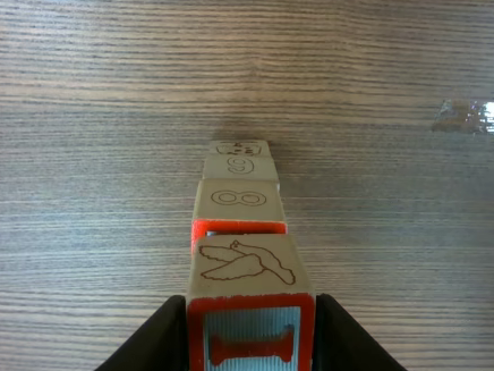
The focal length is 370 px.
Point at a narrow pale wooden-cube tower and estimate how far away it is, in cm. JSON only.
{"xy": [250, 297], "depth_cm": 8.4}
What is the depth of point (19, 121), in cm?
18.7
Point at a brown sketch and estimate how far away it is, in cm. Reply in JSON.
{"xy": [248, 260], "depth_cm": 9.6}
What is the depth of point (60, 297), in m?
0.236
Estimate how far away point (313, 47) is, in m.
0.178
